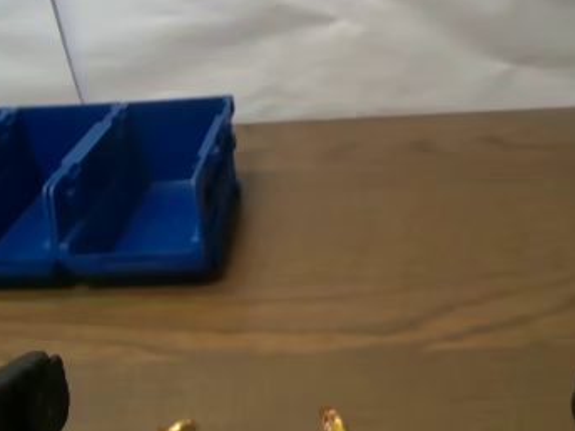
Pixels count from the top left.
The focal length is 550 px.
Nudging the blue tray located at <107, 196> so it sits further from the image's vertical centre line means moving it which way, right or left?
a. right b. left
b

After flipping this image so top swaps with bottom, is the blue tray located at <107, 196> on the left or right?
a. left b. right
a

